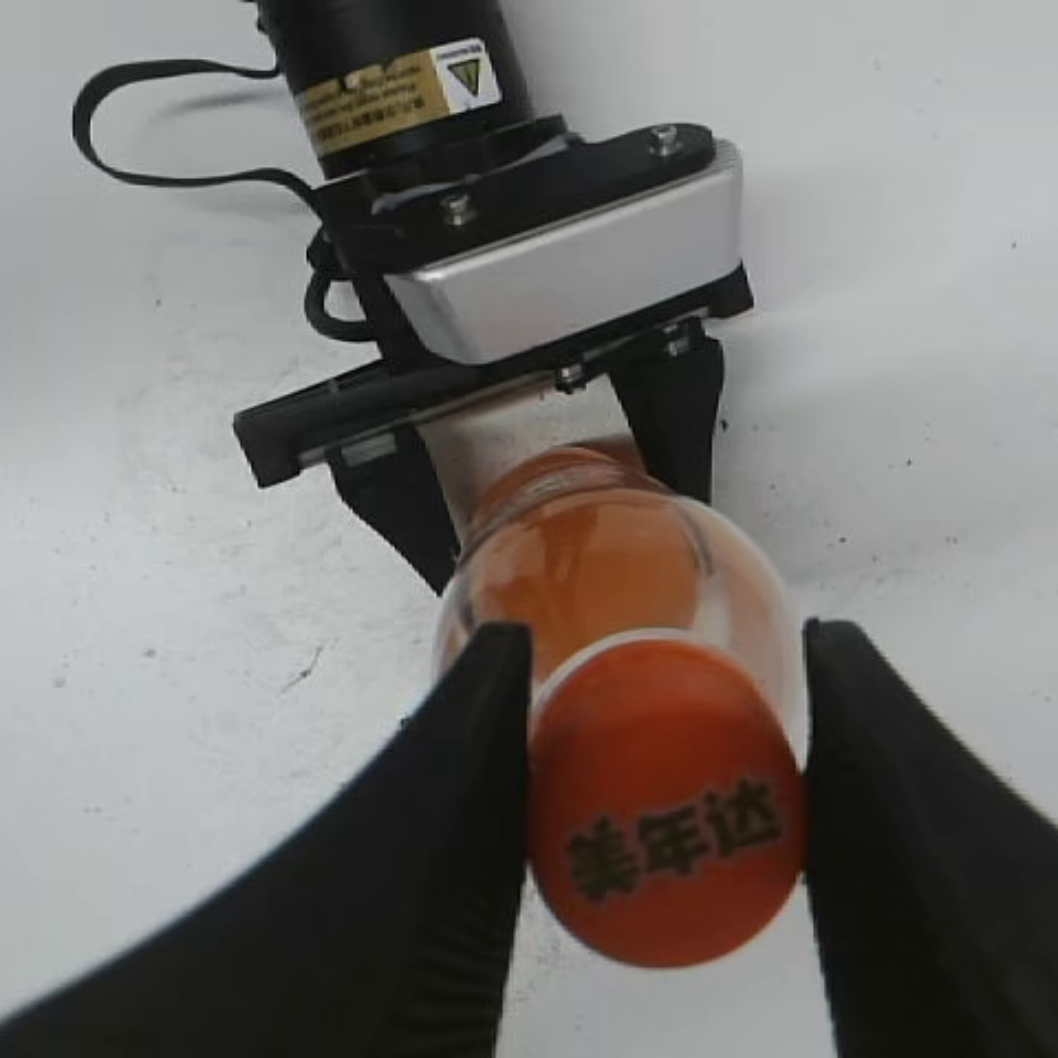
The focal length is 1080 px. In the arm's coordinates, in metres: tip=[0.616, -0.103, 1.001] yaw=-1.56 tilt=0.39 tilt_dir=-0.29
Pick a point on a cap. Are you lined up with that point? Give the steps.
Cap: at (666, 805)
Spot straight below the gripper: (671, 714)
Offset right in the picture: about -0.002 m
Offset up in the picture: about -0.006 m
Picture right, in the arm's axes = (cos(yaw), sin(yaw)) = (cos(-1.56), sin(-1.56)) = (0.011, -1.000)
Picture up, in the arm's axes = (-sin(yaw), cos(yaw)) = (1.000, 0.011)
Move = offset right * picture right + offset up * picture up = -0.002 * (0.011, -1.000) + (-0.006) * (1.000, 0.011) = (-0.006, 0.002) m
New position = tip + move = (0.616, -0.103) + (-0.006, 0.002) = (0.610, -0.101) m
Distance to move = sqrt((-0.006)^2 + 0.002^2) = 0.006 m
Lined up (within 0.02 m)? 0.006 < 0.02, so yes
